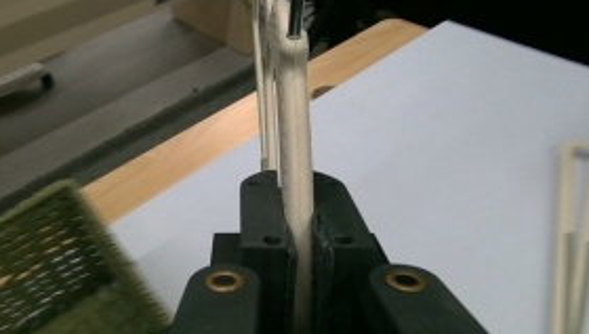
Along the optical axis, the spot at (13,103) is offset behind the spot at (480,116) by 1141mm.
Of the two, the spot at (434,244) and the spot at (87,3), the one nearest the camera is the spot at (434,244).
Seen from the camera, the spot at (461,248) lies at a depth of 429mm.
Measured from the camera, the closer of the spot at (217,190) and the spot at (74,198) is the spot at (74,198).
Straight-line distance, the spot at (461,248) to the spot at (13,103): 1834mm.
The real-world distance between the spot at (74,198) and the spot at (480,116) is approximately 460mm.
